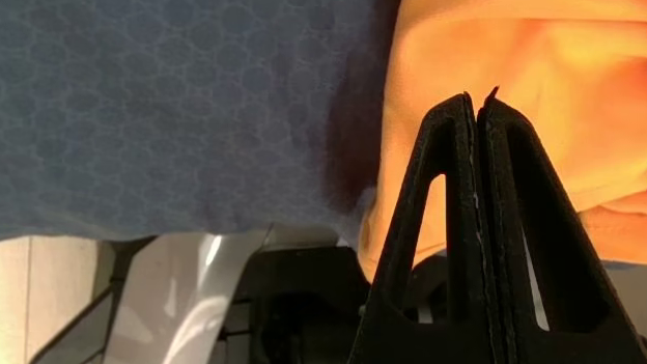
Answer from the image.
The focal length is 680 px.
Q: From the camera, how far is pixel (363, 133) (centimeters)?
A: The depth of pixel (363, 133) is 18.5 cm.
Q: Which object lies further away from the lens, pixel (137, 355) or pixel (571, 17)?
A: Measured from the camera, the farther of pixel (137, 355) and pixel (571, 17) is pixel (137, 355).
Q: the depth at pixel (439, 126) (centimeters)?
A: In this image, the depth of pixel (439, 126) is roughly 11.6 cm.
Q: Please report the distance between the lens and pixel (528, 4). Answer in centimeters.
A: The z-distance from the camera to pixel (528, 4) is 14.9 cm.
Q: Please report the distance between the lens and pixel (280, 185). Answer in centimeters.
A: As far as I can tell, pixel (280, 185) is 19.5 cm from the camera.
Q: how far away is pixel (285, 119) from the camera in this shot
Answer in centimeters.
A: The camera sees pixel (285, 119) at a depth of 17.6 cm.
